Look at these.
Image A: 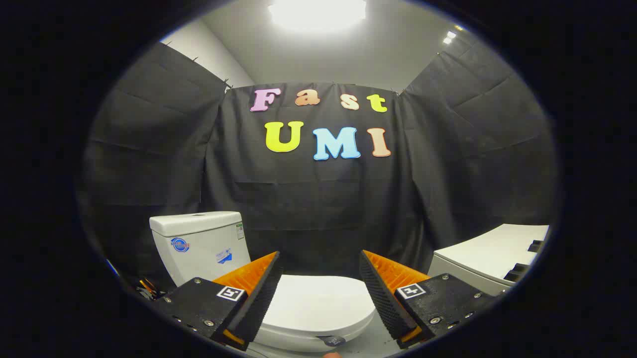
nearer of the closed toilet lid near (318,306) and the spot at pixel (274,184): The closed toilet lid near (318,306).
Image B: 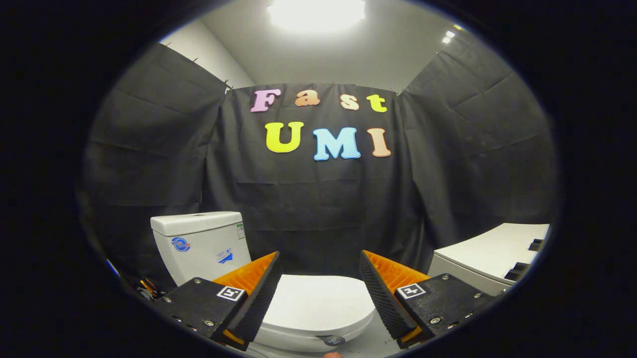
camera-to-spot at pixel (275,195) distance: 1.2 m.
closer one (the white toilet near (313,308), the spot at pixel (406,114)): The white toilet near (313,308).
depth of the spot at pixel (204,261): 0.3 m.
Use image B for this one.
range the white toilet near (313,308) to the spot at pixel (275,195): 1.0 m.
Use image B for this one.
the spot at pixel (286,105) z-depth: 1.4 m.
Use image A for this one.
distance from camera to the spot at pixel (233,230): 0.5 m.
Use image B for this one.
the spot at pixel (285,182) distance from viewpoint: 1.2 m.
